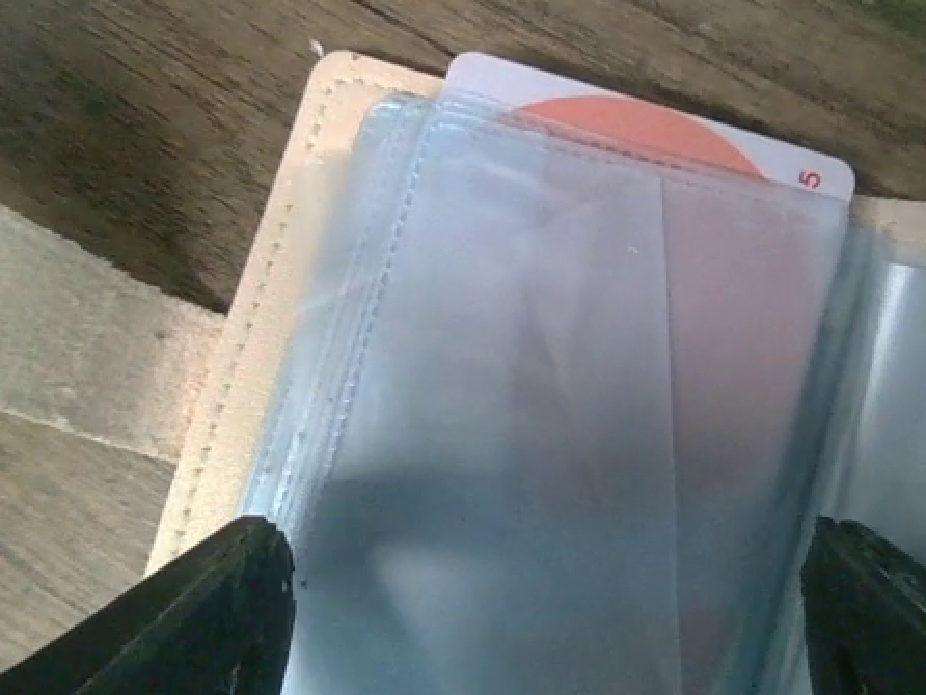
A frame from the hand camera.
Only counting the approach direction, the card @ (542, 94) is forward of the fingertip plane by 32 mm.
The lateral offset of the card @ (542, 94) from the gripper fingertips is 1 mm to the left.
